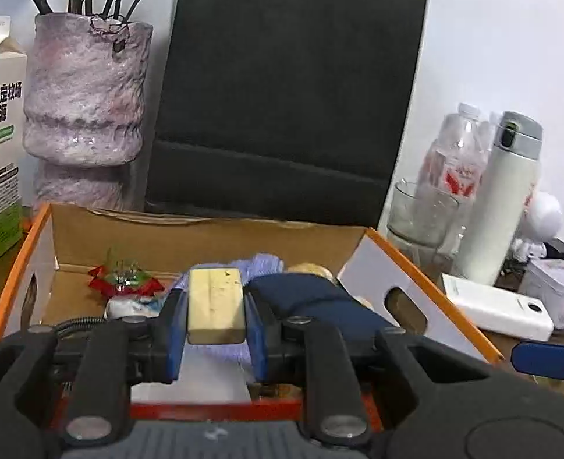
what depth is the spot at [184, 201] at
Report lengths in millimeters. The camera is 435mm from the spot at [184, 201].
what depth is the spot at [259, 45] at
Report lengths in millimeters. Roughly 397mm.
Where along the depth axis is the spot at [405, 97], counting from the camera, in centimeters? The camera is 42.2cm from the spot at [405, 97].
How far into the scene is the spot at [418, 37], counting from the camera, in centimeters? It's 39.8cm away.
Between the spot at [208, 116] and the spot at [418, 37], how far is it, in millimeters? Straight line: 230mm.
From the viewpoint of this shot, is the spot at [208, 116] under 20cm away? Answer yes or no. No.
